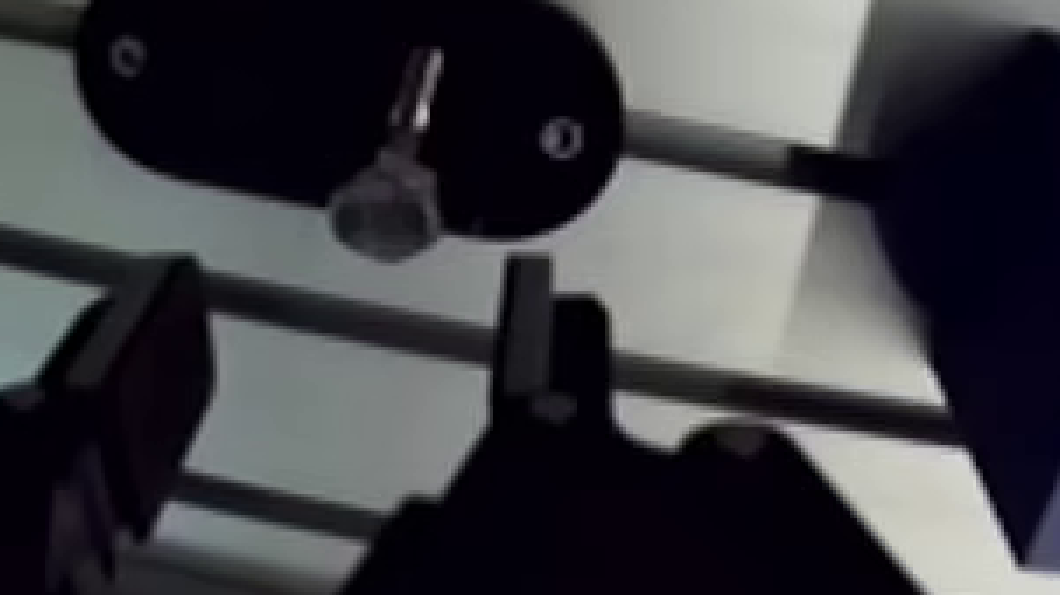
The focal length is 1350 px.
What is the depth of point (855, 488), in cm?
28.2
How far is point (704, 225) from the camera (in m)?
0.260
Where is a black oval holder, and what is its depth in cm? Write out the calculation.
Location: (250, 47)
Edge pixels: (75, 36), (621, 139)
Apparent size = sqrt((621 - 75)^2 + (139 - 36)^2) = 556 px
Real size: about 10.4 cm
Depth = focal length * real size / apparent size = 1350 * 10.4 / 556 = 25.3 cm
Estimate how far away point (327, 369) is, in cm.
27.2
